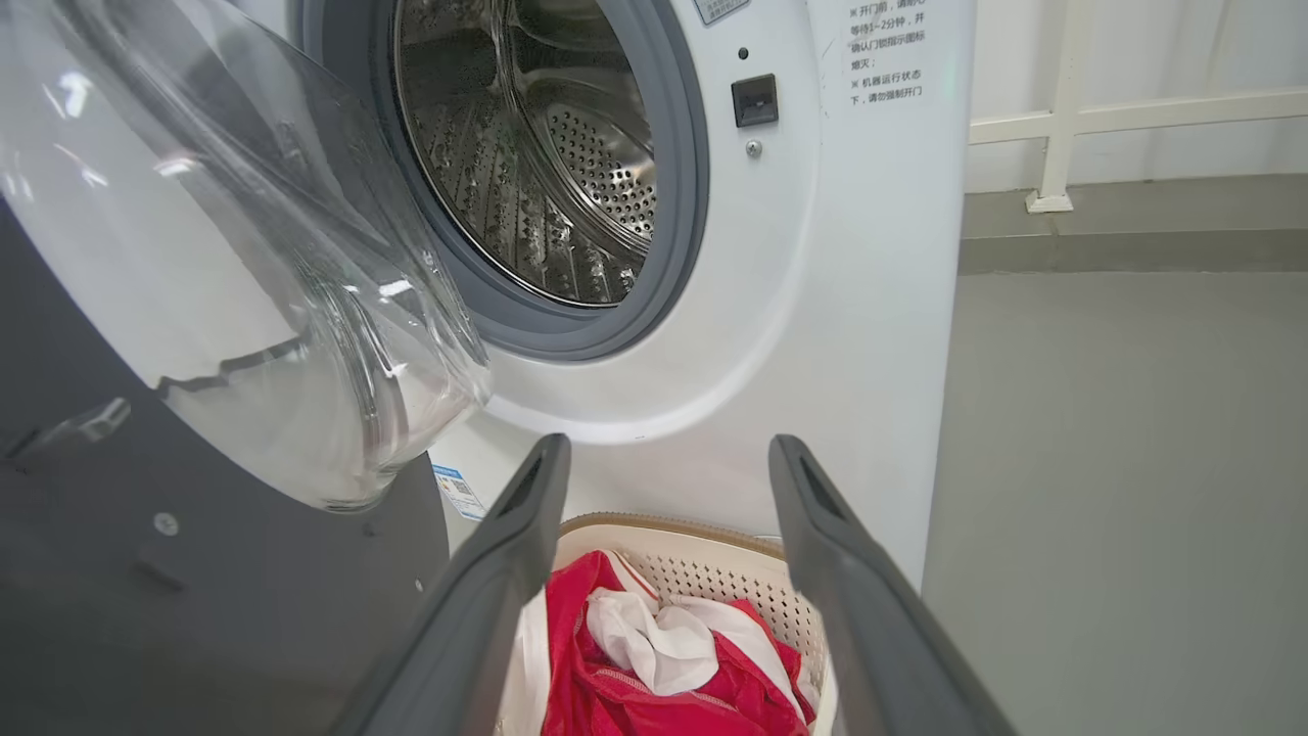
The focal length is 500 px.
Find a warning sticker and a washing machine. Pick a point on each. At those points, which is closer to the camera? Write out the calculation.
Warning sticker: pixel (887, 32), depth ≈ 20.8 cm
Washing machine: pixel (601, 262), depth ≈ 71.8 cm
Depths: 20.8 < 71.8
Answer: warning sticker
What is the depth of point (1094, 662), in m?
0.401
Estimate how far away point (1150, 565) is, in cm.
44.8
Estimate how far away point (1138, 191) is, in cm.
89.9
